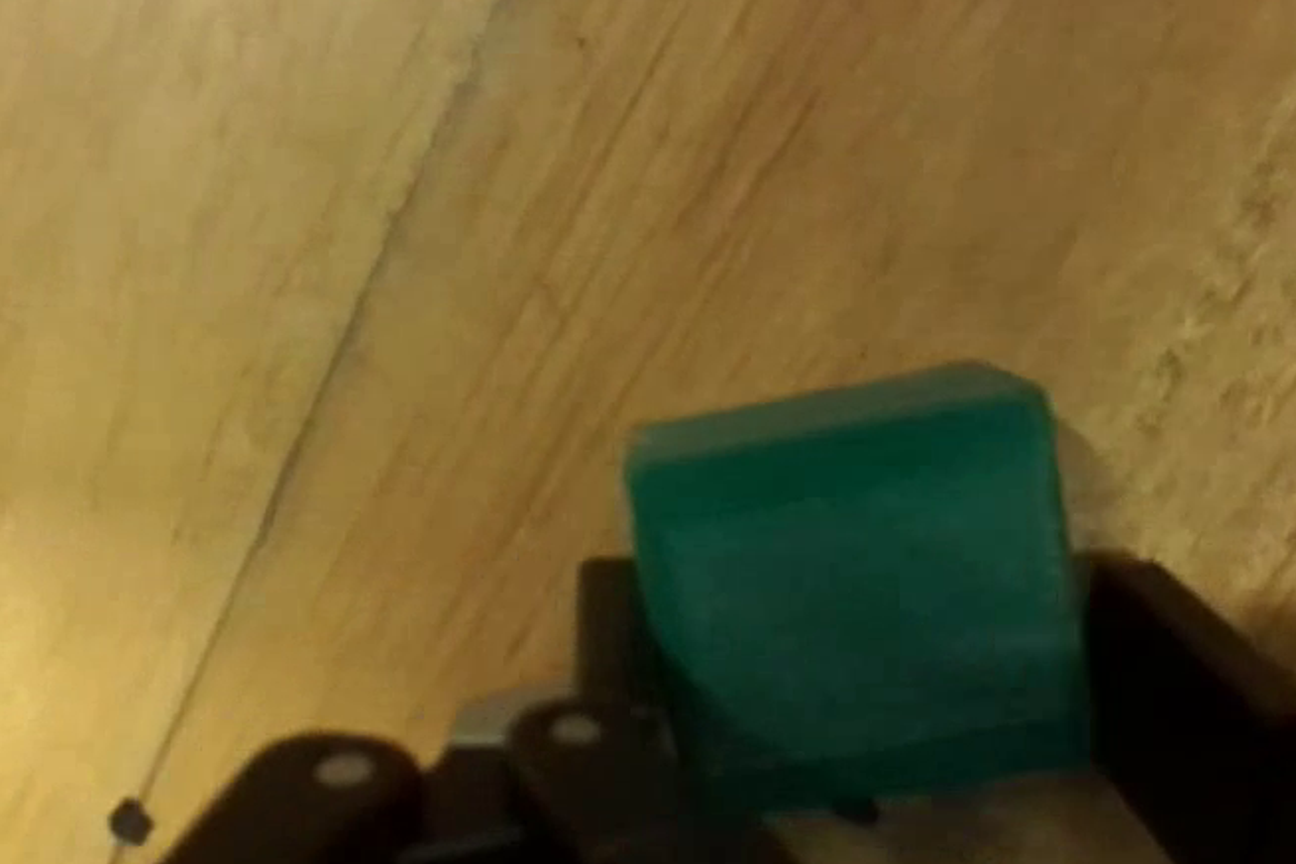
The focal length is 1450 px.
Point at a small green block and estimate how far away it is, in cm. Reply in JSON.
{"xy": [859, 587], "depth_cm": 14.3}
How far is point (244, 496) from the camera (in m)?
0.176
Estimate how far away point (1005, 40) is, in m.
0.160
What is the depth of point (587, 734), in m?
0.122
